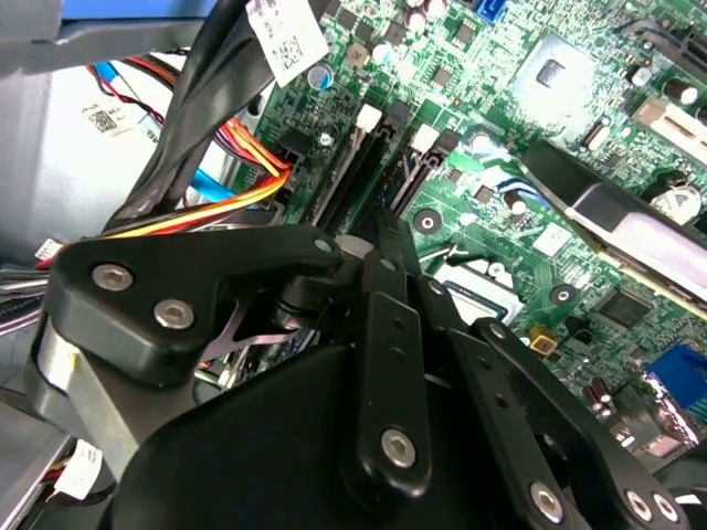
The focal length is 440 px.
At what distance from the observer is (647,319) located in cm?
20.8

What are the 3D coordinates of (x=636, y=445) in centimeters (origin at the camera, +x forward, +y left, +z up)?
(22.6, -14.9, -9.6)

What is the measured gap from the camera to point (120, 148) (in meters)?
0.199

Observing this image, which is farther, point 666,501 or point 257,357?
point 257,357

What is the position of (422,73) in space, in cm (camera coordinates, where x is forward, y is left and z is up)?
(15.8, -2.6, 6.8)

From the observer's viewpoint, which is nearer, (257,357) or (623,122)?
(623,122)

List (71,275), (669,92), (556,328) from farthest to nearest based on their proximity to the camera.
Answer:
(556,328)
(669,92)
(71,275)

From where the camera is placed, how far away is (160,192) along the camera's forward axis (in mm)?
134

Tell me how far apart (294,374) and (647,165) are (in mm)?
168

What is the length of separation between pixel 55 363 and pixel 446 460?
71 millimetres

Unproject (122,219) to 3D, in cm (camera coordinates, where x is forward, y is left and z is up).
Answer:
(13.7, 7.2, 1.3)

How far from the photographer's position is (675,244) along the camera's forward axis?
0.112 m

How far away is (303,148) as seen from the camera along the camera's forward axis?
0.159 meters

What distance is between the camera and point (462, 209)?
0.184 m

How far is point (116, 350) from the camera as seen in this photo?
70 millimetres

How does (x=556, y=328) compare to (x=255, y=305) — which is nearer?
(x=255, y=305)

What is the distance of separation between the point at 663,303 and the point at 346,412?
19.6cm

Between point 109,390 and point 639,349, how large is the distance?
9.21 inches

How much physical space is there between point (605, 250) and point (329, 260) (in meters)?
0.072

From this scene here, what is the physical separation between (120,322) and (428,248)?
0.478 ft

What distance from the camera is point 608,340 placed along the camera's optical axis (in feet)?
0.707

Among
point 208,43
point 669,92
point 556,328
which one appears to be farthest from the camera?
point 556,328

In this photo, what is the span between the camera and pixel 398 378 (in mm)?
79
